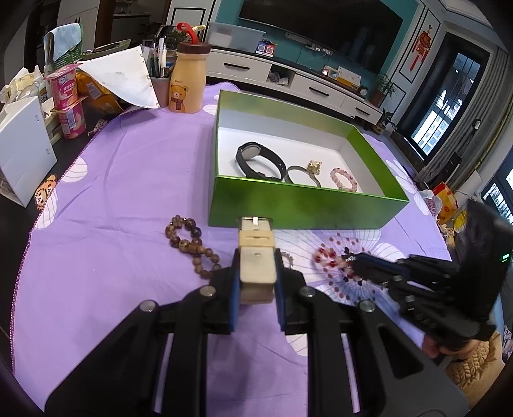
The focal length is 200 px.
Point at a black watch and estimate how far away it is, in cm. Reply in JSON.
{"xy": [250, 149], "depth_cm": 27.2}
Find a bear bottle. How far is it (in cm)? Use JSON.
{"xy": [189, 71], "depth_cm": 27.5}
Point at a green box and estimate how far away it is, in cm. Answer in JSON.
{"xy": [294, 206], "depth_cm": 19.3}
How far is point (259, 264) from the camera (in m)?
0.102
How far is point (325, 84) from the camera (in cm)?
159.8
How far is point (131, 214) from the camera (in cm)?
18.1
